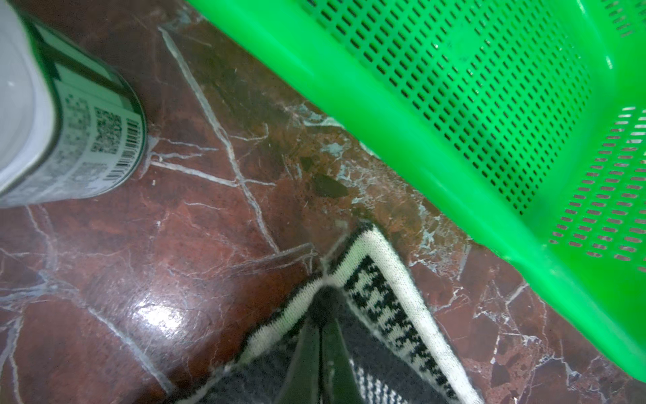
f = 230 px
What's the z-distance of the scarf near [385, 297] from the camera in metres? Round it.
0.18 metres
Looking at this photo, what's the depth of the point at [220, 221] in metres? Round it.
0.15 metres
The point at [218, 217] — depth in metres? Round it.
0.15 metres
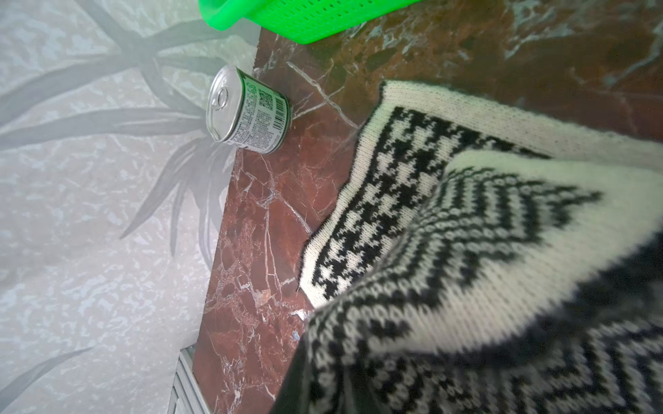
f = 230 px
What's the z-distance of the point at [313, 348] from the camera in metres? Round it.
0.07 metres
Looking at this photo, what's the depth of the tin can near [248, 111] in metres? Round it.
0.23 metres
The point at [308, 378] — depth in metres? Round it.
0.07 metres
